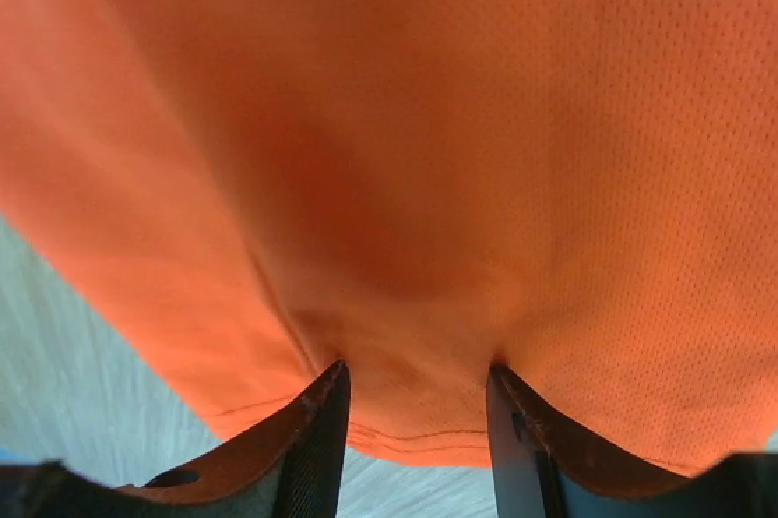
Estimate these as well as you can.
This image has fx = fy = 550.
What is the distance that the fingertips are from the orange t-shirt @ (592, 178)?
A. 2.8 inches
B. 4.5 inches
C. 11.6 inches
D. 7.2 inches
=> A
